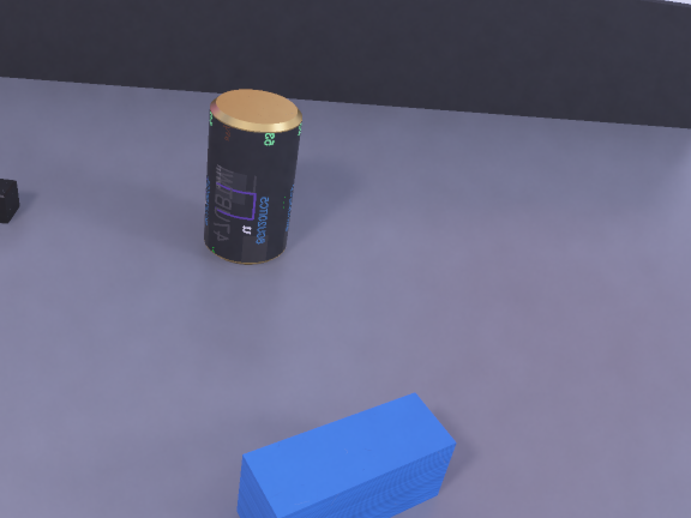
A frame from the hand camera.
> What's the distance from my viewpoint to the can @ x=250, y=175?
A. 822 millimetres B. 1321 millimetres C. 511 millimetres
C
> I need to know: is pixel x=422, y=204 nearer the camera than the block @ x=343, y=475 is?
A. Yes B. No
B
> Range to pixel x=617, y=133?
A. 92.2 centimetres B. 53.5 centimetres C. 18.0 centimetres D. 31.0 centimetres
A
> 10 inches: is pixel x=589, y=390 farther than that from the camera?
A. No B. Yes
B
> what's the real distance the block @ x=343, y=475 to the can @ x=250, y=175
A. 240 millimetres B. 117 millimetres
A
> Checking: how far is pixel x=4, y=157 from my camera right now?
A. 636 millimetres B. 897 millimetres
A
